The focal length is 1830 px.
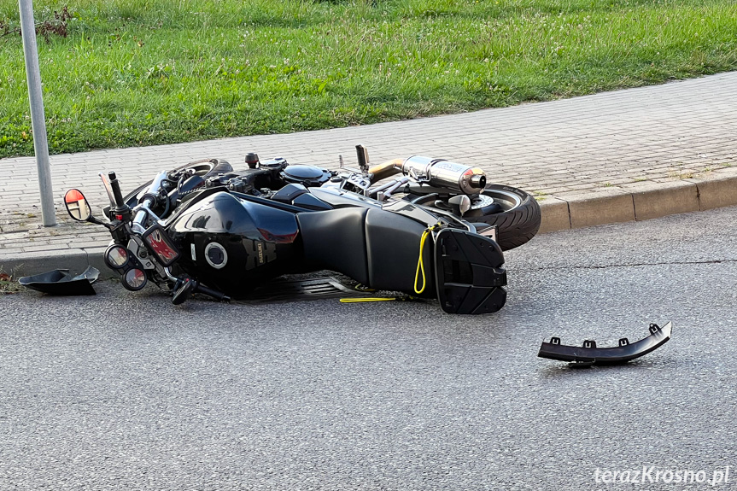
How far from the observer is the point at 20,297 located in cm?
1132

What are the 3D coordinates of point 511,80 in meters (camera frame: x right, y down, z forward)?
(1.86, -2.15, 23.86)

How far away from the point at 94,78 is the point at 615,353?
16.1 metres

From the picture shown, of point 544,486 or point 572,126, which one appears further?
point 572,126

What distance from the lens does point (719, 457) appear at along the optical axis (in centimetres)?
682

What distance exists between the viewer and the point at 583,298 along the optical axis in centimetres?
1063

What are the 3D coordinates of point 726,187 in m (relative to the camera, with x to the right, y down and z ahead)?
(2.91, -0.47, 14.87)

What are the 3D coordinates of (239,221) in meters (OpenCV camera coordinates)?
(-0.73, -0.14, 10.43)

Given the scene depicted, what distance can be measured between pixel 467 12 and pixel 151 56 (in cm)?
965

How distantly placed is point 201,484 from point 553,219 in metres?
7.51

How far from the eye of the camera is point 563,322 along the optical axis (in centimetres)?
986

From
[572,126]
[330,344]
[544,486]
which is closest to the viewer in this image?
[544,486]

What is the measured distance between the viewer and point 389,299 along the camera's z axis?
35.3 ft

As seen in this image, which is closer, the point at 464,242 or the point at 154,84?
the point at 464,242

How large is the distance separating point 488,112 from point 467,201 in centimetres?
1114

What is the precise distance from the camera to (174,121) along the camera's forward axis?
20719 mm

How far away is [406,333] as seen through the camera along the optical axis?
964 cm

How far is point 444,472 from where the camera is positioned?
678cm

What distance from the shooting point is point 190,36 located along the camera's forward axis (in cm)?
2909

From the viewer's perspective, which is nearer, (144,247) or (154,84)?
(144,247)

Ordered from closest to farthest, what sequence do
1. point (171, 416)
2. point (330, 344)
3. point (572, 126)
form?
point (171, 416) → point (330, 344) → point (572, 126)

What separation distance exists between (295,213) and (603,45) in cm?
1650

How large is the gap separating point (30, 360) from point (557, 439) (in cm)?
320
